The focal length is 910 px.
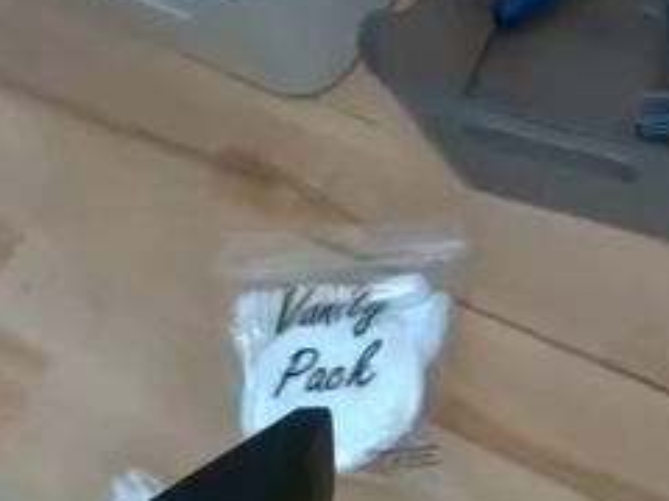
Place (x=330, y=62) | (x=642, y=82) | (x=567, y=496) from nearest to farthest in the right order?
(x=567, y=496) → (x=642, y=82) → (x=330, y=62)

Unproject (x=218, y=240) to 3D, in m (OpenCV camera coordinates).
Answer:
(-0.045, -0.004, 0.383)

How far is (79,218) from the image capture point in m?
0.411

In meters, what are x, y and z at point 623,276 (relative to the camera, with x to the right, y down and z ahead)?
(0.105, 0.009, 0.319)

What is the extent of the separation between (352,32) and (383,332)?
0.442 ft

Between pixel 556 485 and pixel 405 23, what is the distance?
16.8 cm

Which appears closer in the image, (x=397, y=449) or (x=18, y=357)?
(x=397, y=449)

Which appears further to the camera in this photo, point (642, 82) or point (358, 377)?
point (642, 82)

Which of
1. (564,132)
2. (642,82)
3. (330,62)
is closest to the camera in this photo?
(564,132)

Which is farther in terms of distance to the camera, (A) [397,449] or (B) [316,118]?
(B) [316,118]

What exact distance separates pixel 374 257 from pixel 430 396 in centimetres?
6.1

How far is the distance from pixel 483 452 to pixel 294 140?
6.13 inches

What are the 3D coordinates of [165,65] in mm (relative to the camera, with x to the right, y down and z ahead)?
(-73, -82, 429)

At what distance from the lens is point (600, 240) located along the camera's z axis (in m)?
0.327

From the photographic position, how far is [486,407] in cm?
31.7

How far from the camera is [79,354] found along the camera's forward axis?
1.258 feet

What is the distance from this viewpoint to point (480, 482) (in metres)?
0.308

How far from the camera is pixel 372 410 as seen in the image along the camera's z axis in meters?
0.302

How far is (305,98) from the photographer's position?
397mm

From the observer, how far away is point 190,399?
14.13 inches

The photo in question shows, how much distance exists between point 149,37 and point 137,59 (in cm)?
1.2

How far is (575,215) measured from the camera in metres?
0.330

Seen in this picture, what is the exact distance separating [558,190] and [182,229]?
160mm
